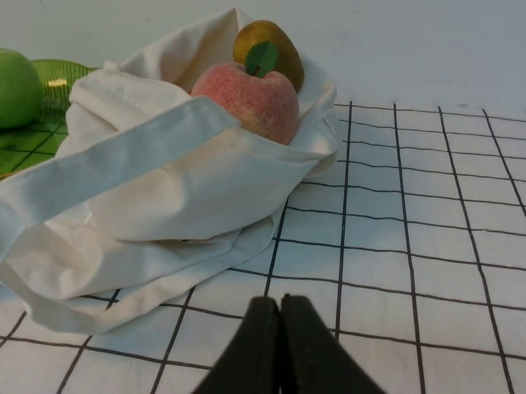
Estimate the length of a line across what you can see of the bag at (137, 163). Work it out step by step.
Actual span ≈ 15.4 cm
Opposite edges: (70, 108), (252, 257)
Apparent span = √((252 − 70)² + (257 − 108)²) = 235 px
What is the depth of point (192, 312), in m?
0.313
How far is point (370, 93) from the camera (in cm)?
57.2
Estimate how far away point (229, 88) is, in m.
0.315
